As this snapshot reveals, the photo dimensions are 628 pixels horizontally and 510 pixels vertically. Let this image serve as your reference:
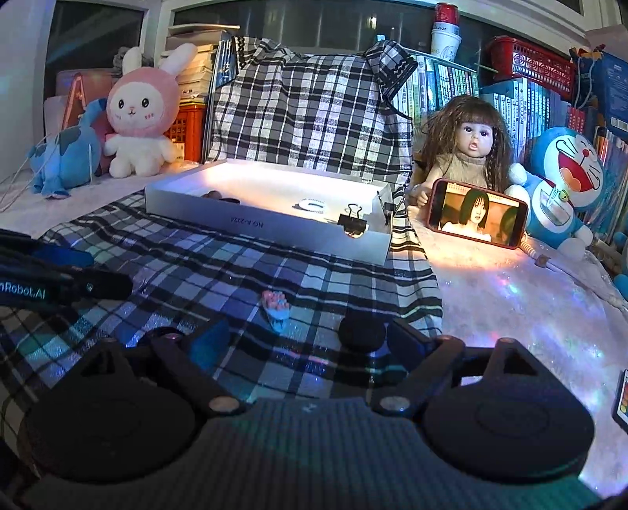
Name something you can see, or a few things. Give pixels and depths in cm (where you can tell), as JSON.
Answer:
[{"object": "blue cat plush", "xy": [561, 184]}, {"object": "doll", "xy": [469, 149], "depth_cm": 40.1}, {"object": "black binder clip", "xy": [353, 224]}, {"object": "phone", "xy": [477, 214], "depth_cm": 38.1}, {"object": "small pink-and-white hair clip", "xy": [277, 308], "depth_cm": 19.5}, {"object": "round black disc", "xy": [361, 334], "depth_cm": 19.4}]

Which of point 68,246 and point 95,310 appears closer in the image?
point 95,310

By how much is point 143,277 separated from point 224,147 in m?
0.385

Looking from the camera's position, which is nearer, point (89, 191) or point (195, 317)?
point (195, 317)

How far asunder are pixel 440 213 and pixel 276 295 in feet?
0.967

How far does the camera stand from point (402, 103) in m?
0.540

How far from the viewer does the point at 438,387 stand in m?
0.063

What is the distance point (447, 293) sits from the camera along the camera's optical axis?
254 mm

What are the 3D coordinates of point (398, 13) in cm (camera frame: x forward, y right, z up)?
(61.0, 25.3, 68.2)

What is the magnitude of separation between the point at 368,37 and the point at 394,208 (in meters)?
0.650

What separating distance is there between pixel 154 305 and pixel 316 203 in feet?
0.923

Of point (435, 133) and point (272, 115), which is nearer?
point (435, 133)

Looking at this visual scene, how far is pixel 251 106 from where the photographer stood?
51.0 cm

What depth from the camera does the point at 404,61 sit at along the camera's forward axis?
0.402m

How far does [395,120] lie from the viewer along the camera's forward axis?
1.499 feet

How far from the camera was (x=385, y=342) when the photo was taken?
0.624 feet

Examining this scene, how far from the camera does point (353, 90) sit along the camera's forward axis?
48.7cm

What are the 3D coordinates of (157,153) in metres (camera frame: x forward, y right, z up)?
(0.520, -0.313, 0.197)
